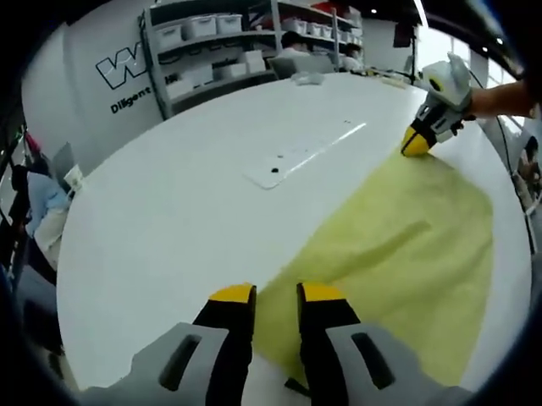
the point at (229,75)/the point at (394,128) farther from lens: the point at (229,75)
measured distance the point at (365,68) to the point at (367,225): 1.581 metres
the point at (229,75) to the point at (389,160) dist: 2.130 metres
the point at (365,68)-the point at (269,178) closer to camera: the point at (269,178)
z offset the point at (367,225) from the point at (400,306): 0.056 metres
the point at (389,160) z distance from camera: 0.229 metres
